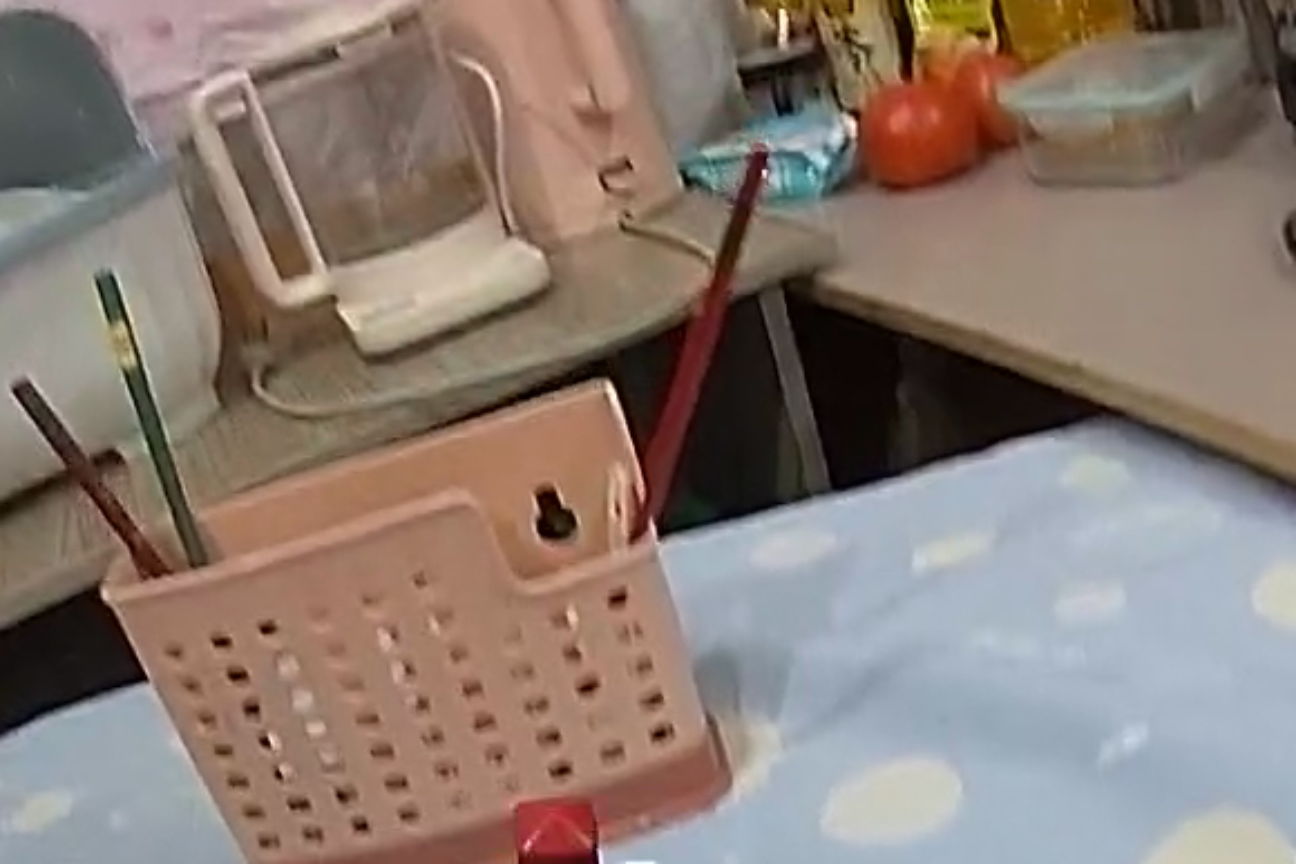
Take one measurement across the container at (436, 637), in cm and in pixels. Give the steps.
Physical span ≈ 18.0 cm
Edge pixels: (182, 739), (669, 589)
Span in the image = √((669 − 182)² + (739 − 589)²) = 510 px
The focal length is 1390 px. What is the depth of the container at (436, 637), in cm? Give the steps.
Depth = focal length × physical span / span in the image = 1390 × 18.0 / 510 = 49.1 cm
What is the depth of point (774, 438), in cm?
98.5
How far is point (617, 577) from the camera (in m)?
0.459
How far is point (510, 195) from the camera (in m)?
1.009
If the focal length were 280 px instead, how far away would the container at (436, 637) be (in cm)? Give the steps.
Depth = focal length × physical span / span in the image = 280 × 18.0 / 510 = 9.9 cm
